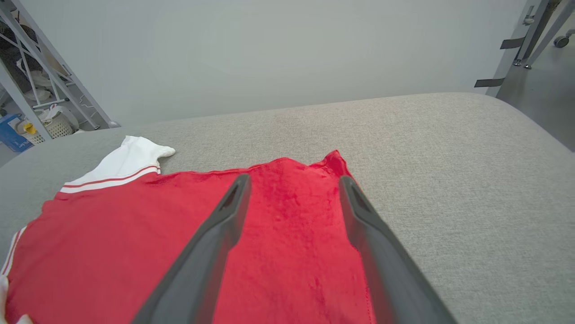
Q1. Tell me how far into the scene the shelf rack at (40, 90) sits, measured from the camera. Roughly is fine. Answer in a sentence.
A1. The shelf rack at (40, 90) appears at a camera distance of 64 inches.

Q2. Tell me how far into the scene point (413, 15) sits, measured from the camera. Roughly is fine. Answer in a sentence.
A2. Point (413, 15) appears at a camera distance of 16 inches.

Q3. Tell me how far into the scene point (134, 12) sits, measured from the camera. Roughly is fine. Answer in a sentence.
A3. Point (134, 12) appears at a camera distance of 19 inches.

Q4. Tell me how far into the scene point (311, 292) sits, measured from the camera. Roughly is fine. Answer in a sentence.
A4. Point (311, 292) appears at a camera distance of 7 inches.

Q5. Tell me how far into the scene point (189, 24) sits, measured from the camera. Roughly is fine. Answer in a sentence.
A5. Point (189, 24) appears at a camera distance of 19 inches.

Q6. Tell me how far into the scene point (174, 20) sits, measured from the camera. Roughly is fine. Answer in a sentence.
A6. Point (174, 20) appears at a camera distance of 19 inches.

